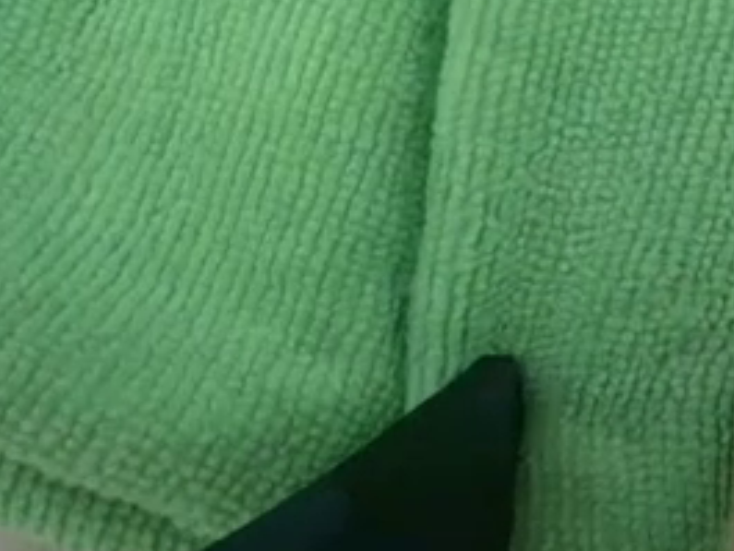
Is the point at (101, 65) or the point at (721, 67) the nearer one? The point at (721, 67)
I want to know how far the point at (333, 413) is from the camera. (Unit: cm) About 11.4 cm
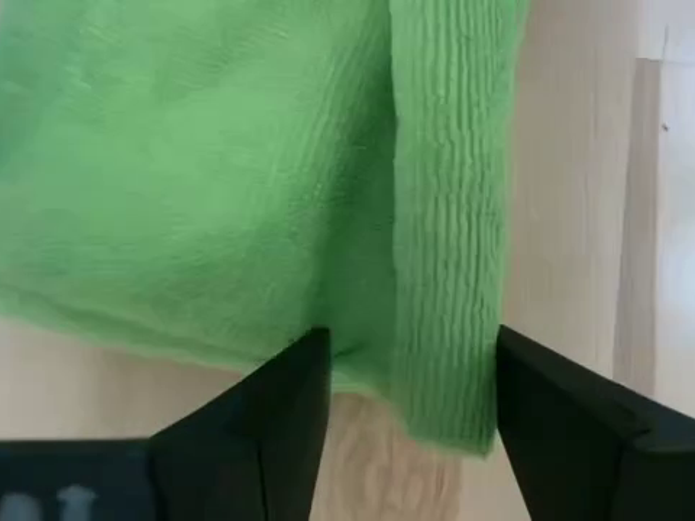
Is the point at (637, 225) or the point at (429, 191) the nearer one? The point at (429, 191)
I want to know how far the point at (388, 261) is from the camera. (Unit: cm) About 11.5 cm
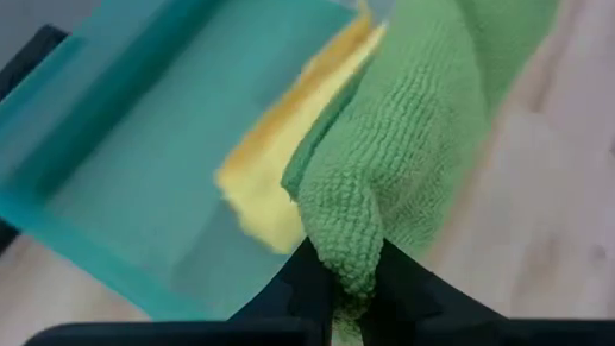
Is the point at (568, 33) or the point at (0, 326) the nearer one? The point at (0, 326)
I want to know how far the point at (368, 274) is from the camera. (Unit: cm) About 7.9 cm
